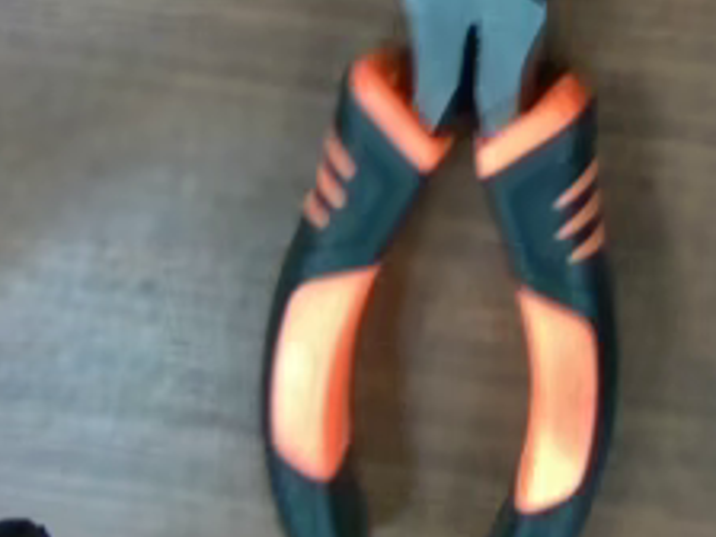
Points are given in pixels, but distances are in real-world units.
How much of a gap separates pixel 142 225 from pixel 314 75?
0.039 meters

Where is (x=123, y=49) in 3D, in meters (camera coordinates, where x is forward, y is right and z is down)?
(0.161, -0.034, -0.033)

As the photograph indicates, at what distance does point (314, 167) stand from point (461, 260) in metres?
0.027

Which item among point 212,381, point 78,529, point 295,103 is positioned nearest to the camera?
point 295,103

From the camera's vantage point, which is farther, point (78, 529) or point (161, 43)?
point (78, 529)

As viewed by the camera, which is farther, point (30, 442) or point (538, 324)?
point (30, 442)

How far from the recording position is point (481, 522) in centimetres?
18.2

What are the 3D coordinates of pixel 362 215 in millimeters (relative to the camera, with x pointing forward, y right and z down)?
(145, 1, -7)

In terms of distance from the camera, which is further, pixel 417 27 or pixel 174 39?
pixel 174 39

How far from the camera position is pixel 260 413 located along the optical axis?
16.6 cm

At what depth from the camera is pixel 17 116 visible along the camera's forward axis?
0.558ft

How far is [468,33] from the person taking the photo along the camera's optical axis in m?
0.134

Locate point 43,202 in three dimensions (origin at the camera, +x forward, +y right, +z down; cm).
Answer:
(17.6, -4.8, -1.1)

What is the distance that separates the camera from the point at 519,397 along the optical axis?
17.0 centimetres

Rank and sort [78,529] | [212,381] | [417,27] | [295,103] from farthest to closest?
[78,529]
[212,381]
[295,103]
[417,27]

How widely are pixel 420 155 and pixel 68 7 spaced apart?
5.9 cm

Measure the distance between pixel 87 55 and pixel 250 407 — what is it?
0.206 feet

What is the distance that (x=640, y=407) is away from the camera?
16.5cm

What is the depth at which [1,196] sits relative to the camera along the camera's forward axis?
177 mm

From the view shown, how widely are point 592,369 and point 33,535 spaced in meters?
0.077

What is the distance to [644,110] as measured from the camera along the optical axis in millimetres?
145

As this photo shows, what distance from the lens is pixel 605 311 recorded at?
0.145 m

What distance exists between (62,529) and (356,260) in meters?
0.090
